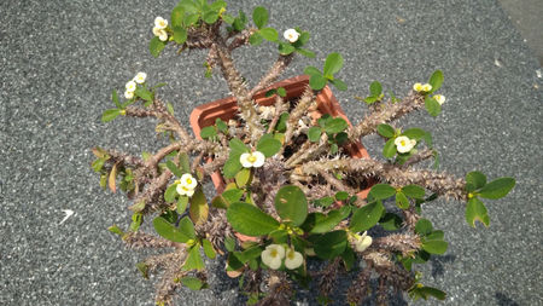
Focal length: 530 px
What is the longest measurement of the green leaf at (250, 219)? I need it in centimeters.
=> 4.5 centimetres, roughly.
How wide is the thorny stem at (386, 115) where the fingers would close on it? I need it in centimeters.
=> About 2.1 centimetres across.
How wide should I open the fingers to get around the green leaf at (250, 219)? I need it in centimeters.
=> It measures about 2.5 centimetres.
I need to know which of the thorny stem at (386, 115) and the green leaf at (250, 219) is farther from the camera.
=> The thorny stem, I'd say.
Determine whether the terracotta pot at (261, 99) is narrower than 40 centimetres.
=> yes
